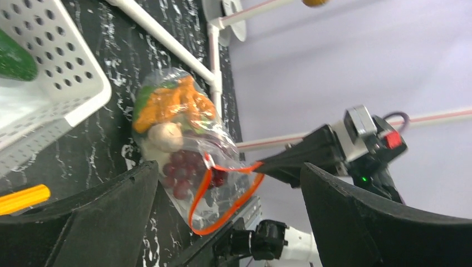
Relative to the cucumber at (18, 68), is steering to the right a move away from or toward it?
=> Away from
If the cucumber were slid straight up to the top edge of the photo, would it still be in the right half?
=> No
